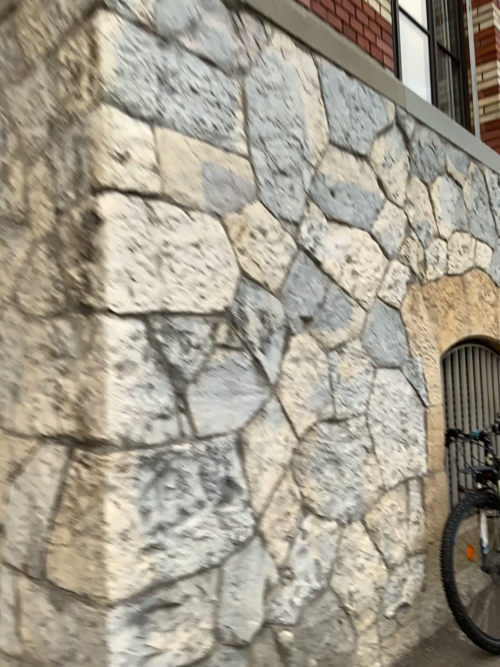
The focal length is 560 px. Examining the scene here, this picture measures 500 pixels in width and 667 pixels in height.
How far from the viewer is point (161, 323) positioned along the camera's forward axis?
5.64 ft

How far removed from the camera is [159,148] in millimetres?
1757

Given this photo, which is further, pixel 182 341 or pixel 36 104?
pixel 36 104

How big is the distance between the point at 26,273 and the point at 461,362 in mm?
2537

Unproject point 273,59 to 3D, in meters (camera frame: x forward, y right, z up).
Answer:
(2.22, 0.10, 1.06)

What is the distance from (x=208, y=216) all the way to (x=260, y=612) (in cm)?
138

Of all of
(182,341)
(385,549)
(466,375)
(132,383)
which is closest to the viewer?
(132,383)

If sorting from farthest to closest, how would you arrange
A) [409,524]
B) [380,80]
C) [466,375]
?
1. [466,375]
2. [380,80]
3. [409,524]

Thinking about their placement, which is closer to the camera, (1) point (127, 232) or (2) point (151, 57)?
(1) point (127, 232)

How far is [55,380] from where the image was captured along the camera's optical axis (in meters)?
1.73

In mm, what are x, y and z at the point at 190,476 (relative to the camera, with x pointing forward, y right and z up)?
(1749, -184, -472)

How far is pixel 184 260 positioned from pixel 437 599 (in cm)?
229

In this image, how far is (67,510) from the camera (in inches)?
62.6

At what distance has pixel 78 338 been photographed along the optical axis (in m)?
1.64

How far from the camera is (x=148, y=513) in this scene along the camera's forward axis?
1.62 metres

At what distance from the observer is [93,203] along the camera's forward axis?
5.33 feet

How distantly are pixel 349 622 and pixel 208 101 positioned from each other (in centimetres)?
212

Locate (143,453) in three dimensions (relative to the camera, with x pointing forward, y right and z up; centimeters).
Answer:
(163, -31, -37)

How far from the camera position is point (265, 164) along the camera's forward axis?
2.15 m

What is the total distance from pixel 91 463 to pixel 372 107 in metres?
2.18

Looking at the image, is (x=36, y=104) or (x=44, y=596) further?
(x=36, y=104)

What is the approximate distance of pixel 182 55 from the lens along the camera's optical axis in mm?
1883

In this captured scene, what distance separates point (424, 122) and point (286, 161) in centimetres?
138
